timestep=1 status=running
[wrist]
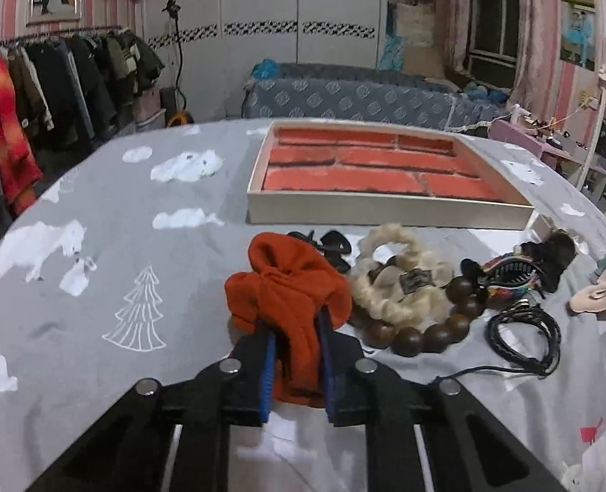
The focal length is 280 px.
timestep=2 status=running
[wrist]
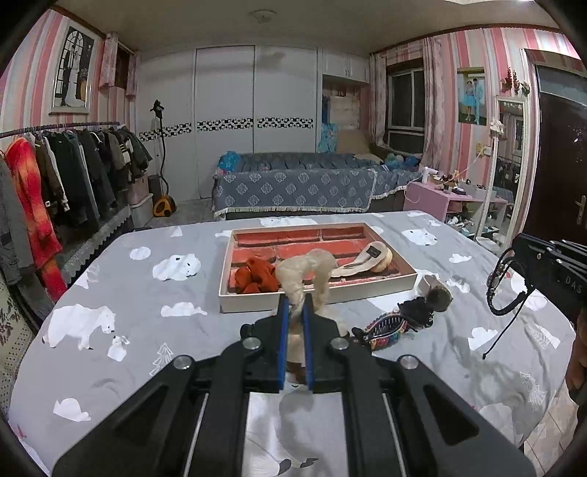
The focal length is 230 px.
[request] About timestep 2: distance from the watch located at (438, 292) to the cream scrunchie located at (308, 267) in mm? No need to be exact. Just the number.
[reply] 282
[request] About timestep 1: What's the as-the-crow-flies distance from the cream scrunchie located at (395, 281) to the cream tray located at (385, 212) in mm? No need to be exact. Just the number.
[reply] 91
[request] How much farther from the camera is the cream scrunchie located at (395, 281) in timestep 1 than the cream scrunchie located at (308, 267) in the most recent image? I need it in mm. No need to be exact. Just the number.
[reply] 31
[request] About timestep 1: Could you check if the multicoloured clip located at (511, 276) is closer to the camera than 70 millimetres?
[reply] No.
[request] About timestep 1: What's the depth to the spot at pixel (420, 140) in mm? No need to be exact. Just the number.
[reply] 430
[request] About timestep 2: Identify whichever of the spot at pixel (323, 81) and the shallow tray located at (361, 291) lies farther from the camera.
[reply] spot at pixel (323, 81)
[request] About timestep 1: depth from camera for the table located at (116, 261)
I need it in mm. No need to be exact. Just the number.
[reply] 211
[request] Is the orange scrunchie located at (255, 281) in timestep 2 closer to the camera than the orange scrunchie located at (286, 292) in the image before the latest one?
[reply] No.
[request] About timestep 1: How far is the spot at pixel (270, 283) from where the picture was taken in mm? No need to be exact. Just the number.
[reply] 111
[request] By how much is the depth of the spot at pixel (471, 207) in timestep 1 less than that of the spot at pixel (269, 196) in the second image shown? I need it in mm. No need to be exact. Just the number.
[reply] 1379
